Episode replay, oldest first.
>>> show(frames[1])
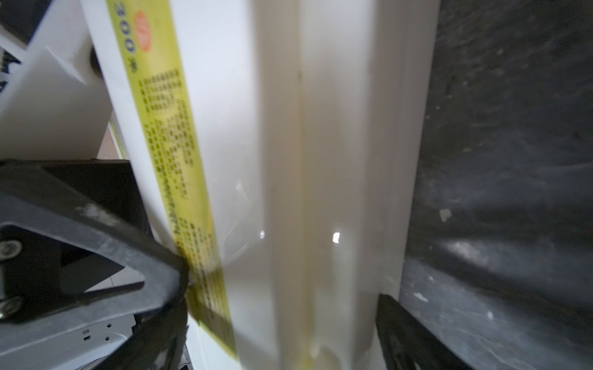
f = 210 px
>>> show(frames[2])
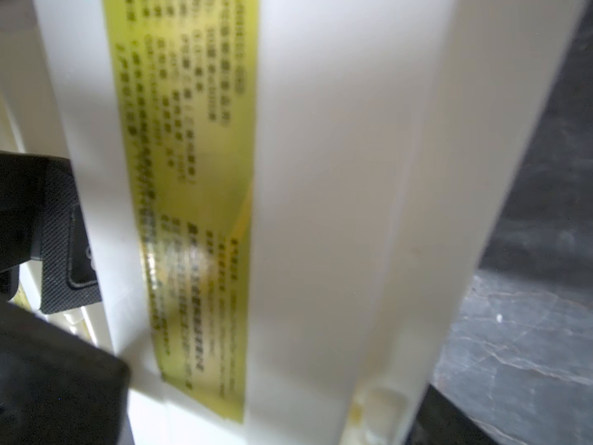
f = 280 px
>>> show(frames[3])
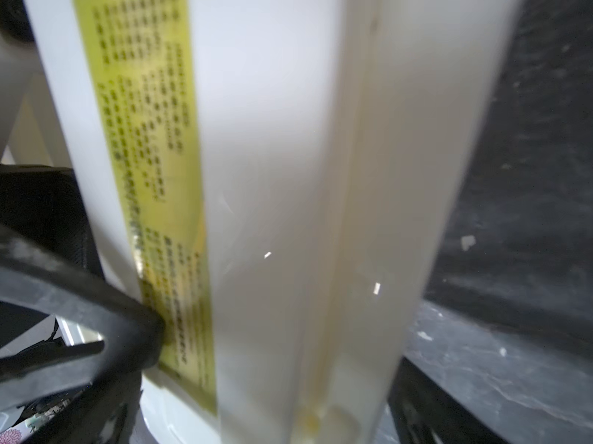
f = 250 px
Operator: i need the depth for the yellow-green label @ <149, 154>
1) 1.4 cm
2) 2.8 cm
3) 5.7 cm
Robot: 3
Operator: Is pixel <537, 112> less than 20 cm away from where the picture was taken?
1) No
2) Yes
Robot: 2
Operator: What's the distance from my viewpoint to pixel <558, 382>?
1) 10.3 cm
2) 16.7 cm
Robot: 1
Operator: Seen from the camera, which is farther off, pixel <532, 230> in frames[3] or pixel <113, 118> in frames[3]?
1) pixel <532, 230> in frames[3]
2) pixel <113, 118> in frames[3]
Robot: 1
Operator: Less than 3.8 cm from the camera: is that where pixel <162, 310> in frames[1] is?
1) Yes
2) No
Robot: 2
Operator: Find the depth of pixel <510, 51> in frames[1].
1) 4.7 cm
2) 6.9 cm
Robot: 2
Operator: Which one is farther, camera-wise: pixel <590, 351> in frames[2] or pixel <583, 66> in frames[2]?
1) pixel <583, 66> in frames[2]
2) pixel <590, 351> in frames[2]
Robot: 2
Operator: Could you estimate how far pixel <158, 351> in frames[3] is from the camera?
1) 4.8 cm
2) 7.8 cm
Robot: 2
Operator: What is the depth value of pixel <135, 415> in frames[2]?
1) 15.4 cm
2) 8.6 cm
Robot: 2
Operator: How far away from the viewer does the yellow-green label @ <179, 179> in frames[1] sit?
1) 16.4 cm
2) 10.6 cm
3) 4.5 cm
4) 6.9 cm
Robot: 4
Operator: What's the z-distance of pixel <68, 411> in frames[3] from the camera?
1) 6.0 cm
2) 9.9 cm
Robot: 1
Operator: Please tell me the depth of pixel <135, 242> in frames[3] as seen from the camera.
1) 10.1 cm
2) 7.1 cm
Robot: 2
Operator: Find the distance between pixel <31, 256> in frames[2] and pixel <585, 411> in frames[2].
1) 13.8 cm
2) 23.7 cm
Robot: 2
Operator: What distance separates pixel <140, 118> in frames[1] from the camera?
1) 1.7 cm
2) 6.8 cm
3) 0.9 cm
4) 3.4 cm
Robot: 2
